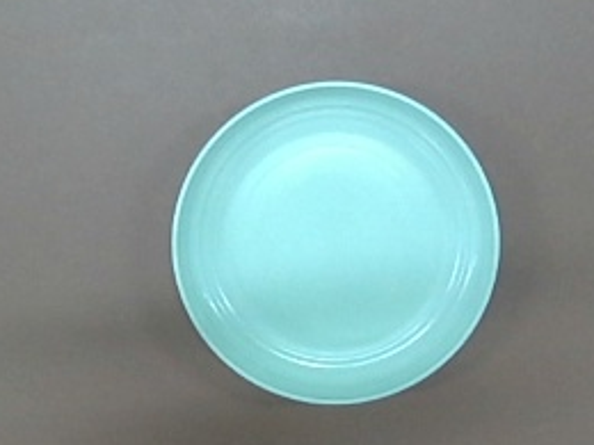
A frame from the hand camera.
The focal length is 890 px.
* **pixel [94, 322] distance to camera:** 562 mm
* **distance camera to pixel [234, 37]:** 544 mm
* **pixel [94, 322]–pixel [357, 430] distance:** 184 mm
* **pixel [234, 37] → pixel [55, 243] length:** 169 mm
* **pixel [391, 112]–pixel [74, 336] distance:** 244 mm
